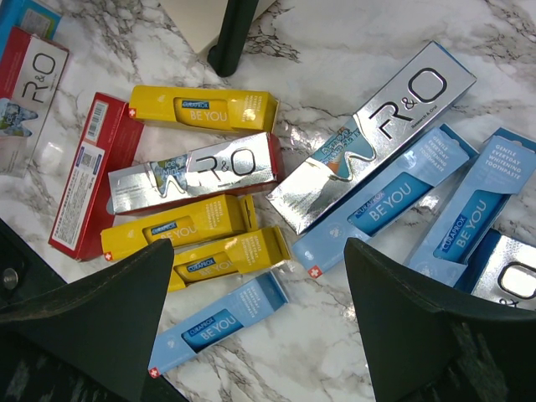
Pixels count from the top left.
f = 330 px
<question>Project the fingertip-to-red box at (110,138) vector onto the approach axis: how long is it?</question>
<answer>about 8.0 in</answer>
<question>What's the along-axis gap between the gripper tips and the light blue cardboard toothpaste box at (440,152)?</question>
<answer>about 4.6 in</answer>
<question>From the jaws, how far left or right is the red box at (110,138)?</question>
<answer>6.5 in to the left</answer>
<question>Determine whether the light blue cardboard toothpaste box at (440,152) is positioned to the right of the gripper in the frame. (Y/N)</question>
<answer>Y</answer>
